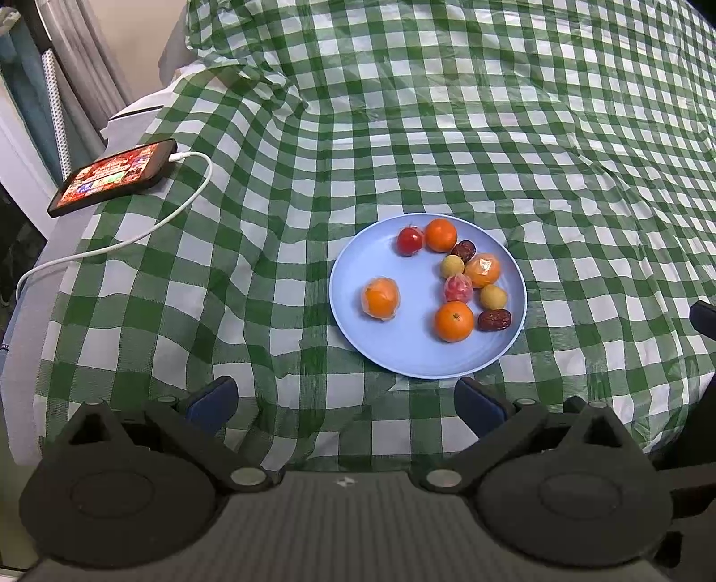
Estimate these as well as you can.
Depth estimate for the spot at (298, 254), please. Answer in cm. 38.1 centimeters.
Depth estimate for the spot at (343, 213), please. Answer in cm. 41.6 centimeters.
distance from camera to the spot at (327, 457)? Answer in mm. 256 millimeters.
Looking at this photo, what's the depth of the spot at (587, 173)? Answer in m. 0.411 meters.
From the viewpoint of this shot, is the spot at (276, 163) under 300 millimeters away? No.
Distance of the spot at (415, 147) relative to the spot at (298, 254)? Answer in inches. 10.5 inches.
